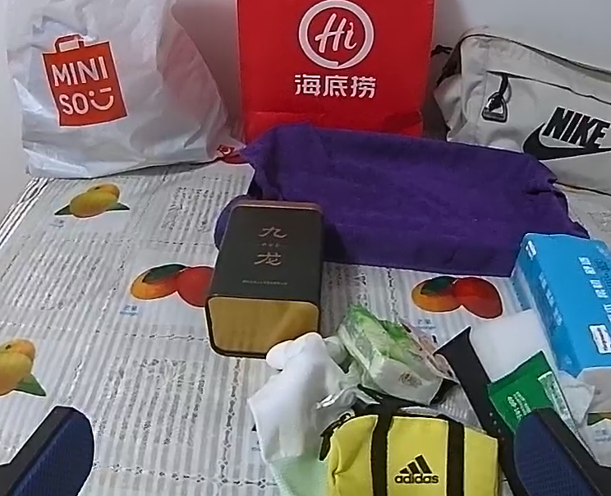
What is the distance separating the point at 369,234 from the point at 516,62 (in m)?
0.337

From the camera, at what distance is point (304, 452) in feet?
0.901

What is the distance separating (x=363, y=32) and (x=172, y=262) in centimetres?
33.4

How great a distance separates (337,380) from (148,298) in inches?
7.63

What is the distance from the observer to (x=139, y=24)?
1.494ft

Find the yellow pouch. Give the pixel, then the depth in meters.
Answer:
[413, 486], 0.268 meters

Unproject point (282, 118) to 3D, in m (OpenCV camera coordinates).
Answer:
(-0.029, -0.161, 0.615)

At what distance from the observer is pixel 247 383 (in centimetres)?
35.2

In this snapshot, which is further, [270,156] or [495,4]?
[495,4]

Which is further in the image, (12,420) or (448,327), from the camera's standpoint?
(448,327)

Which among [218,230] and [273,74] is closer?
[218,230]

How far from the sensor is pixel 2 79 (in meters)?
0.649

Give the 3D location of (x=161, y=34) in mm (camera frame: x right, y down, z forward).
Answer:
(-147, -221, 471)

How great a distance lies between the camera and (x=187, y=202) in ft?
1.767

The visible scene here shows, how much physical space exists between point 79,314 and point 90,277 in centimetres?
5.0

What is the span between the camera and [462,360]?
13.02 inches

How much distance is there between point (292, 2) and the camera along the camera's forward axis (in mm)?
523

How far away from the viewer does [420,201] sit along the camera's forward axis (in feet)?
1.779
